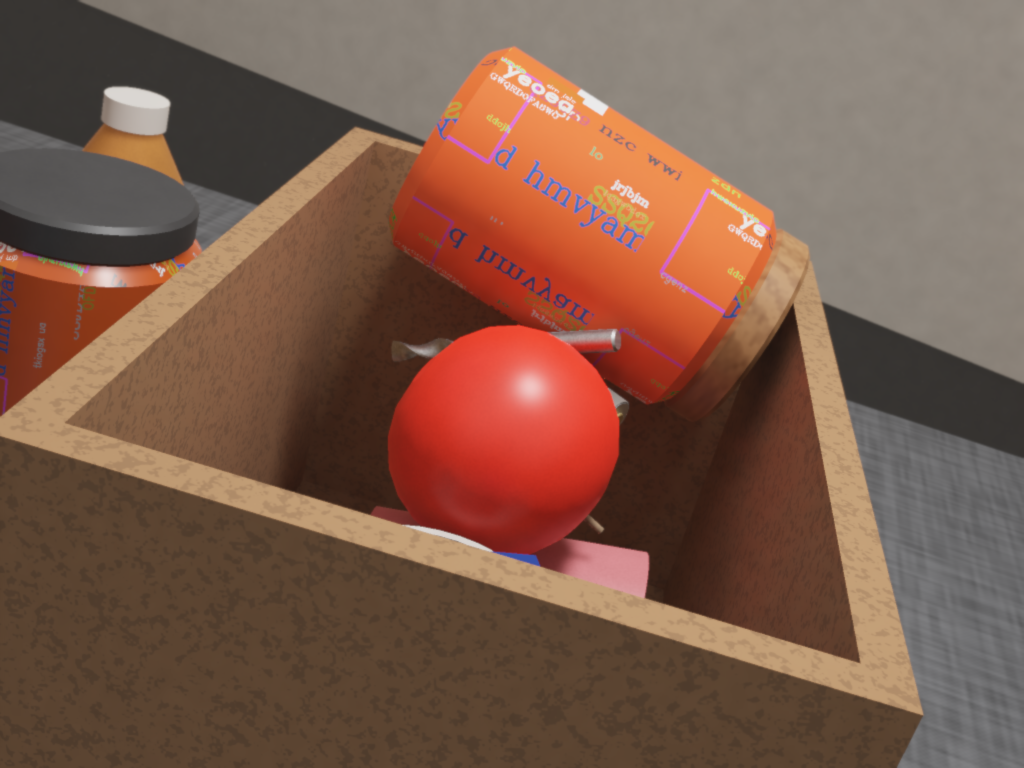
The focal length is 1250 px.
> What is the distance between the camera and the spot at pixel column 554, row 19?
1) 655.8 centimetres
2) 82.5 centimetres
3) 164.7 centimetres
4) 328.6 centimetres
4)
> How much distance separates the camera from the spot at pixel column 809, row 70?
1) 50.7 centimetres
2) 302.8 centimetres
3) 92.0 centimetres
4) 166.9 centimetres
2)
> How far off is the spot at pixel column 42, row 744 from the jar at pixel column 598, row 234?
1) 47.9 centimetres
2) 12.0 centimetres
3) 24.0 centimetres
3)
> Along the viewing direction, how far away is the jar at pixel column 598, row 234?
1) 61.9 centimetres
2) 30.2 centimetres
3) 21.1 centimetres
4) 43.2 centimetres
4)
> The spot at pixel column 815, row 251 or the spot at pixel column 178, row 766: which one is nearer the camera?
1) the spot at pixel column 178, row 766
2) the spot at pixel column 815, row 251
1)
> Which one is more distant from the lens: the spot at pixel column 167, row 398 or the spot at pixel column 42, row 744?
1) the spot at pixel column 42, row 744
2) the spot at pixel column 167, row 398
2)
